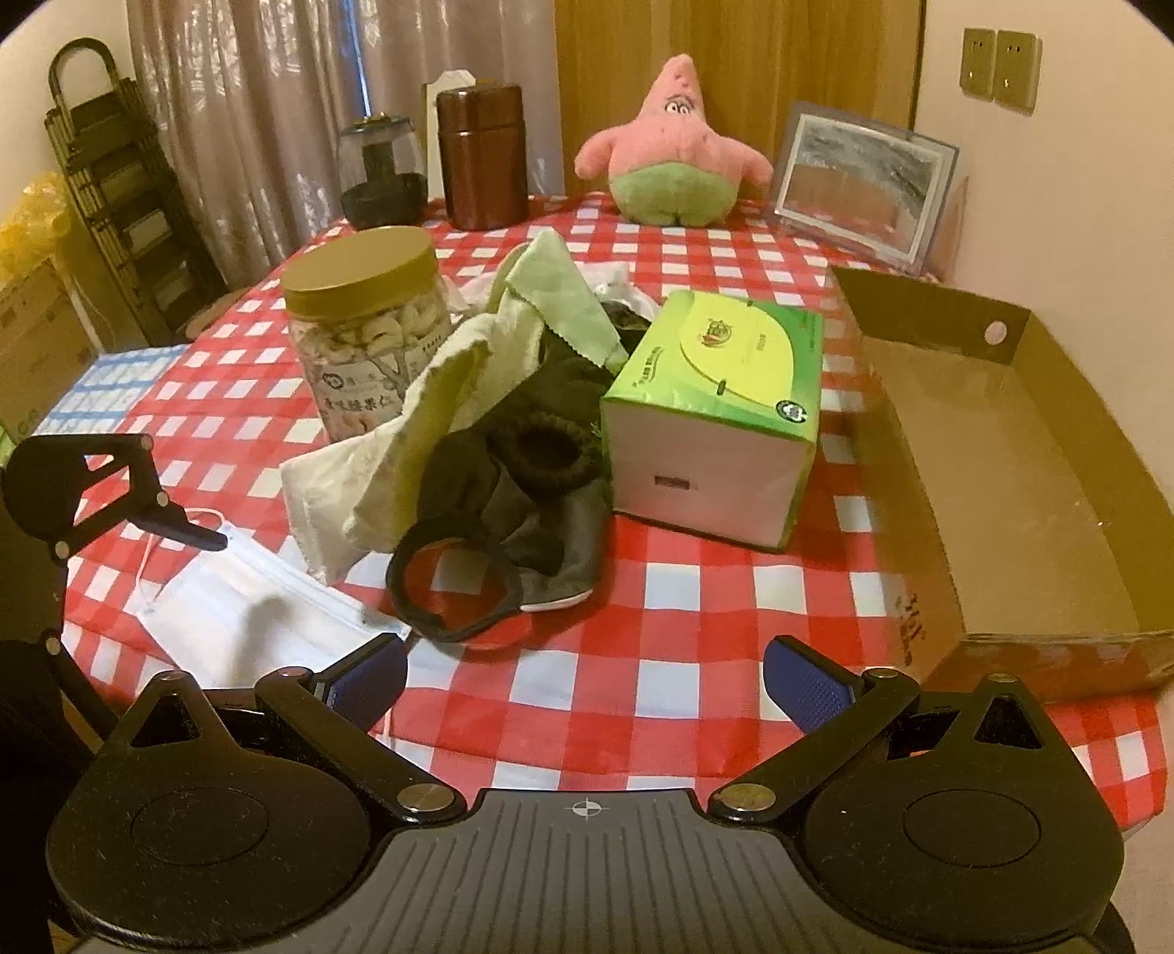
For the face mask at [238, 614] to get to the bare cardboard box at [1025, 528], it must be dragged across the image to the right.
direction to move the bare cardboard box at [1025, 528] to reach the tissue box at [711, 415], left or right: left
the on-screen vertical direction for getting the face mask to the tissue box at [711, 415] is up
